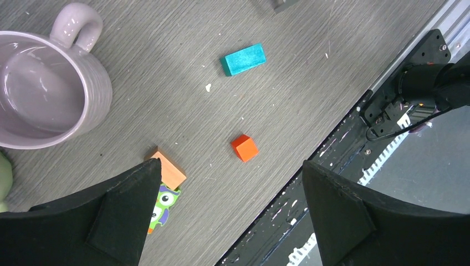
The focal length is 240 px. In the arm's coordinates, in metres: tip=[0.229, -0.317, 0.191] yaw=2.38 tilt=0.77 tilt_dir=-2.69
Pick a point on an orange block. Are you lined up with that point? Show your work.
Orange block: at (244, 145)
Spot straight below the gripper: (190, 127)
Error right in the image: about 0.066 m
Error up in the image: about -0.023 m
Image right, in the arm's axes = (cos(yaw), sin(yaw)) = (cos(2.38), sin(2.38)) = (-0.724, 0.690)
Image up, in the arm's axes = (-sin(yaw), cos(yaw)) = (-0.690, -0.724)
Move = error right * image right + error up * image up = 0.066 * (-0.724, 0.690) + (-0.023) * (-0.690, -0.724) = (-0.032, 0.062) m
New position = tip + move = (0.229, -0.317) + (-0.032, 0.062) = (0.197, -0.255) m
Length of the move = sqrt((-0.032)^2 + 0.062^2) = 0.070 m
Lined up (within 0.02 m)? 0.070 >= 0.02, so no
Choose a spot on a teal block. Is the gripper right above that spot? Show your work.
Teal block: at (247, 58)
Spot straight below the gripper: (190, 127)
Error right in the image: about 0.067 m
Error up in the image: about 0.086 m
Image right, in the arm's axes = (cos(yaw), sin(yaw)) = (cos(2.38), sin(2.38)) = (-0.724, 0.690)
Image up, in the arm's axes = (-sin(yaw), cos(yaw)) = (-0.690, -0.724)
Move = error right * image right + error up * image up = 0.067 * (-0.724, 0.690) + 0.086 * (-0.690, -0.724) = (-0.108, -0.016) m
New position = tip + move = (0.229, -0.317) + (-0.108, -0.016) = (0.121, -0.333) m
Length of the move = sqrt((-0.108)^2 + (-0.016)^2) = 0.109 m
Lined up (within 0.02 m)? 0.109 >= 0.02, so no
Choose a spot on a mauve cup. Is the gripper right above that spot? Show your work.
Mauve cup: at (56, 92)
Spot straight below the gripper: (190, 127)
Error right in the image: about -0.145 m
Error up in the image: about 0.044 m
Image right, in the arm's axes = (cos(yaw), sin(yaw)) = (cos(2.38), sin(2.38)) = (-0.724, 0.690)
Image up, in the arm's axes = (-sin(yaw), cos(yaw)) = (-0.690, -0.724)
Move = error right * image right + error up * image up = -0.145 * (-0.724, 0.690) + 0.044 * (-0.690, -0.724) = (0.075, -0.132) m
New position = tip + move = (0.229, -0.317) + (0.075, -0.132) = (0.304, -0.449) m
Length of the move = sqrt(0.075^2 + (-0.132)^2) = 0.152 m
Lined up (within 0.02 m)? 0.152 >= 0.02, so no
